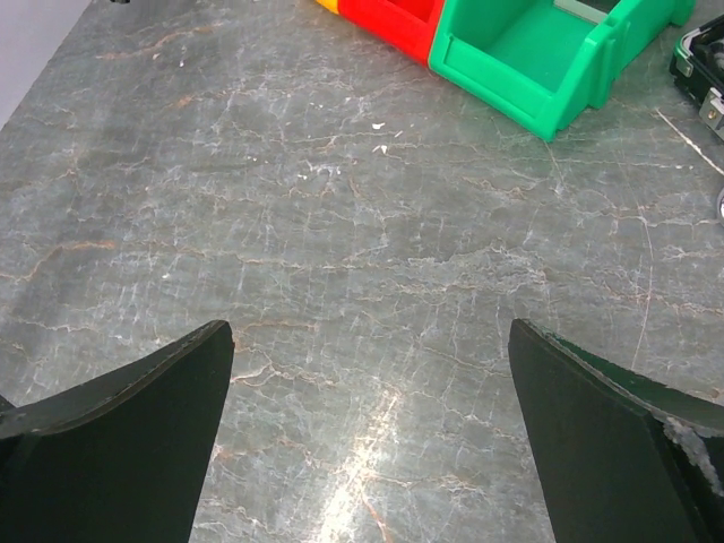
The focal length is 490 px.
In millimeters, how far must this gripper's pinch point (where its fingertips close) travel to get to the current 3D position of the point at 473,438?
187

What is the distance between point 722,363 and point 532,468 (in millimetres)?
123

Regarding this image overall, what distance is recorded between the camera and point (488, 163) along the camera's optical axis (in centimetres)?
36.7

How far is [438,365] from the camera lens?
325 millimetres

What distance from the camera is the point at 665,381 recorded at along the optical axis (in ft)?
0.91

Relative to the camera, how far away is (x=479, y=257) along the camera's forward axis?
1.124 feet

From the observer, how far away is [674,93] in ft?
1.10

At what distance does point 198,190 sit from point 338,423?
25.9 centimetres

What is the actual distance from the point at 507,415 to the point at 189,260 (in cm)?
29.3

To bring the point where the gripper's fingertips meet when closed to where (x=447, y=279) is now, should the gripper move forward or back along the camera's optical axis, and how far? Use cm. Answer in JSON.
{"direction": "forward", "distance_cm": 19.5}

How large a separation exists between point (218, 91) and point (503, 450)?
16.92 inches

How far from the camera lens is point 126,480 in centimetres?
8.7

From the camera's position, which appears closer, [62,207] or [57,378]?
[57,378]

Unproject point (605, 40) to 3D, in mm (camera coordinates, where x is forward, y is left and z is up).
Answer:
(284, -145, 137)

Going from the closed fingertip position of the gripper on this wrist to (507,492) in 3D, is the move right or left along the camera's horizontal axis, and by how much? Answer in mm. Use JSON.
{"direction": "right", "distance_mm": 83}

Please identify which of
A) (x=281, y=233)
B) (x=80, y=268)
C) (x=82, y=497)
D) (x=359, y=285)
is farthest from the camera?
(x=80, y=268)

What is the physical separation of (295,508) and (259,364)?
10.5cm

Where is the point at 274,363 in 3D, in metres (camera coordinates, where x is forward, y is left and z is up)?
(0.367, 0.065, -0.069)

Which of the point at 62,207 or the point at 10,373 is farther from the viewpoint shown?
the point at 62,207

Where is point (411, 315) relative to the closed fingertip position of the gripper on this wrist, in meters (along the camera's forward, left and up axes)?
(0.195, -0.032, -0.013)

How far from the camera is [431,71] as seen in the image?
1.370 feet

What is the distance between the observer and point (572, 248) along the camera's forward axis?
1.057 feet

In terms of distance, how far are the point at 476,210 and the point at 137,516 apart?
0.31 meters

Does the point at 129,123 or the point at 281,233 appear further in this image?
the point at 129,123

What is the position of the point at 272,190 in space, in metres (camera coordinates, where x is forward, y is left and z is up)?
(0.430, 0.078, 0.071)

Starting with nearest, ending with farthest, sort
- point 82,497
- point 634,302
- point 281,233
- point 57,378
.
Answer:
point 82,497 → point 634,302 → point 281,233 → point 57,378

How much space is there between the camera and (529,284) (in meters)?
0.32
